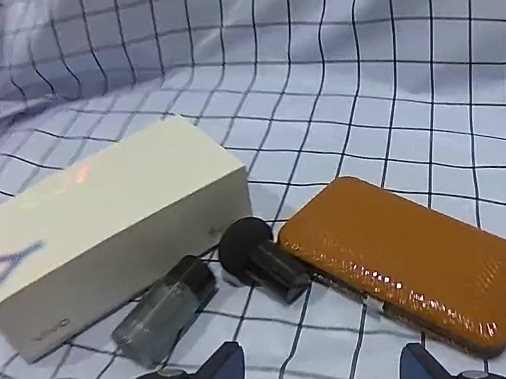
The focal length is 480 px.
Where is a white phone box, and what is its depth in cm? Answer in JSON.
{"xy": [106, 229], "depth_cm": 25.1}
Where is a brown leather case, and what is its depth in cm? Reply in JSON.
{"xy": [408, 269], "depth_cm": 26.8}
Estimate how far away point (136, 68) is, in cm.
45.0
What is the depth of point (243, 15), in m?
0.424
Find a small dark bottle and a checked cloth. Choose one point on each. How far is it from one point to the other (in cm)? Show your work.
Small dark bottle: at (165, 306), depth ≈ 25.1 cm
Checked cloth: at (377, 37), depth ≈ 40.5 cm
Gap in the image plane ≈ 25.5 cm
Depth gap = 40.5 - 25.1 = 15.4 cm
Straight-line distance = sqrt(gap in the image plane^2 + depth gap^2) = sqrt(25.5^2 + 15.4^2) = 29.8 cm
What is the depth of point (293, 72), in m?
0.445
